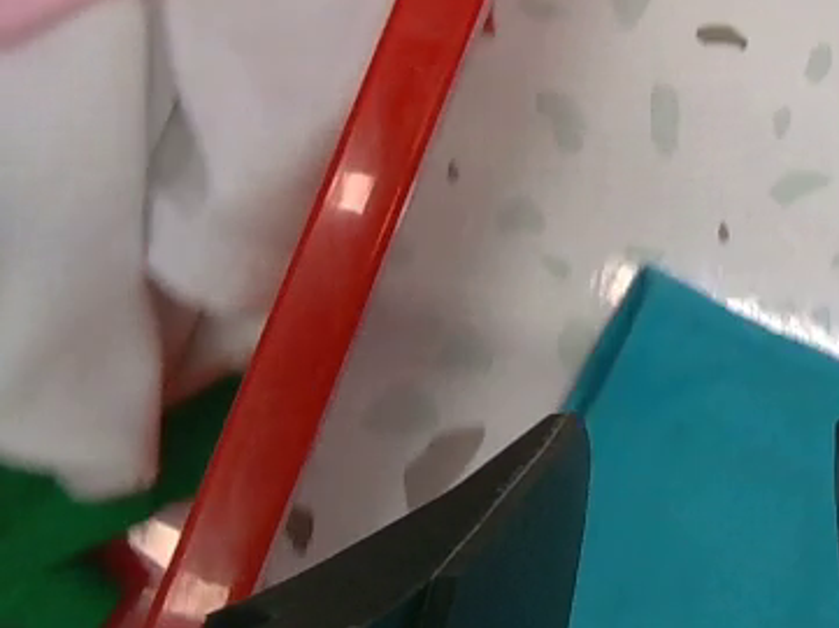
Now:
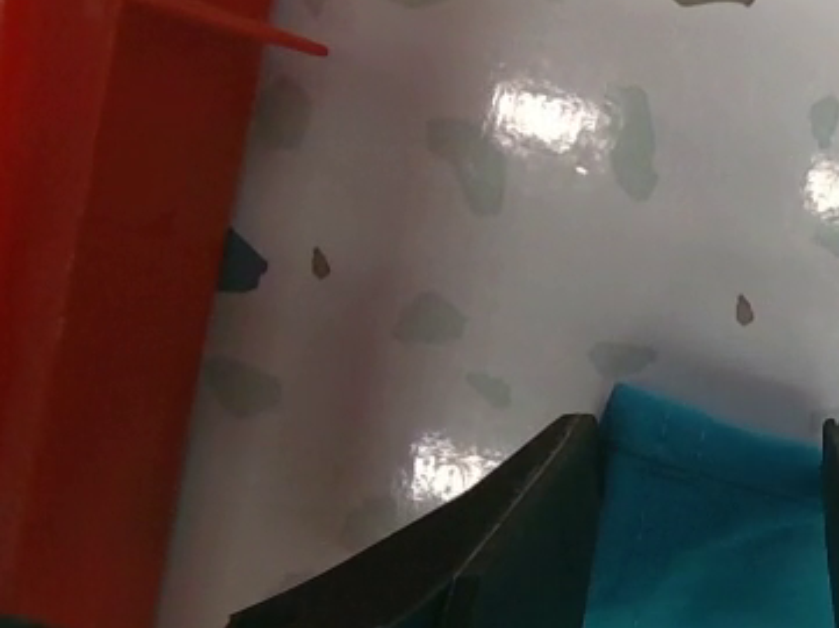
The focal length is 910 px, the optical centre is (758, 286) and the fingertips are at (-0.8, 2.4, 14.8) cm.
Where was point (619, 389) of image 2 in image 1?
[645, 269]
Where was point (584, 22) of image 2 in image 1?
[643, 44]
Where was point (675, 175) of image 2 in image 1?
[688, 143]
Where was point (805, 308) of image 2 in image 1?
[760, 235]
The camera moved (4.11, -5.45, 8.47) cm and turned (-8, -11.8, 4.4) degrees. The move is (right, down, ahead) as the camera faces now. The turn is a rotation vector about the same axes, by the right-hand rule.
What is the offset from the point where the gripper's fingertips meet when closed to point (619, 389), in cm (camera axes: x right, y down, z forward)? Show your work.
Same point in image 1: (645, 269)
Lens distortion: small
With the camera's turn undone = (645, 269) rotated by (8, 11.8, -4.4) degrees = (827, 142)
Disparity in y = 142 − 389 = -247 px
Pixels from centre = 142 − 286 = -144 px
Depth = (focal length × move down − pixels from centre × move ahead) ÷ disparity = (910 × (-5.45) − (-144) × 8.47) ÷ (-247) = (-4959.5 − (-1219.68)) ÷ (-247) = -3739.82 ÷ (-247) = 15.1 cm
Right of the camera = (x − centre x) × depth ÷ focal length = (619 − 758) × 15.1 ÷ 910 = -2.3 cm
Down from the camera = (y − centre y) × depth ÷ focal length = (389 − 286) × 15.1 ÷ 910 = 1.7 cm
From the fingertips = (right, down, depth) − fingertips = (-2.3, 1.7, 15.1) − (-0.8, 2.4, 14.8) = (-1.5, -0.7, 0.3) cm
Between the fingers? maybe
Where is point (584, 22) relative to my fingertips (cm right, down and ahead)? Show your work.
Same point in image 1: (643, 44)
Lens distortion: small
With the camera's turn undone = (643, 44) rotated by (8, 11.8, -4.4) degrees = (806, -93)
Disparity in x = 806 − 584 = 222 px
Pixels from centre = 806 − 758 = 48 px
Depth = (focal length × move right − pixels from centre × move ahead) ÷ disparity = (910 × 4.11 − 48 × 8.47) ÷ 222 = (3740.1 − 406.56) ÷ 222 = 3333.54 ÷ 222 = 15.0 cm
Right of the camera = (x − centre x) × depth ÷ focal length = (584 − 758) × 15.0 ÷ 910 = -2.9 cm
Down from the camera = (y − centre y) × depth ÷ focal length = (22 − 286) × 15.0 ÷ 910 = -4.4 cm
From the fingertips = (right, down, depth) − fingertips = (-2.9, -4.4, 15.0) − (-0.8, 2.4, 14.8) = (-2.1, -6.8, 0.2) cm
Between the fingers? no
